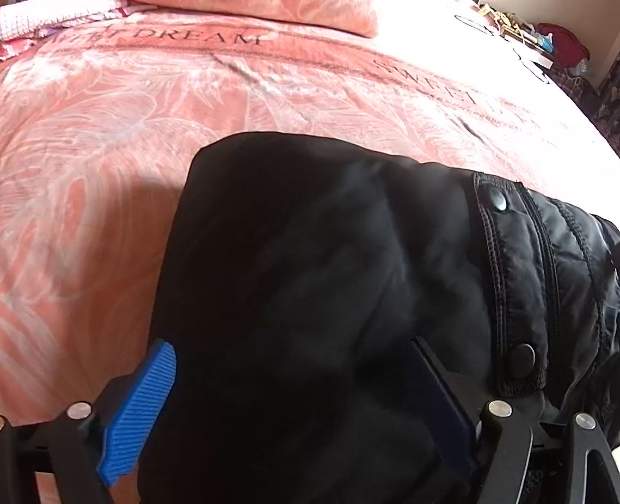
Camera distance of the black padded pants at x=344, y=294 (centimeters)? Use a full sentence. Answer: The camera is separated from the black padded pants at x=344, y=294 by 13.3 centimeters.
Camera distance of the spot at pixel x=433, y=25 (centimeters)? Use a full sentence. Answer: The camera is separated from the spot at pixel x=433, y=25 by 74.2 centimeters.
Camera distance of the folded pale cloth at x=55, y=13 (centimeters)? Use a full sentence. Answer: The camera is separated from the folded pale cloth at x=55, y=13 by 35.2 centimeters.
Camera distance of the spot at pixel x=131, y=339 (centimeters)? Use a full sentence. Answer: The camera is separated from the spot at pixel x=131, y=339 by 17.2 centimeters.
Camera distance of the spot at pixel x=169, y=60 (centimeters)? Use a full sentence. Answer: The camera is separated from the spot at pixel x=169, y=60 by 35.0 centimeters.
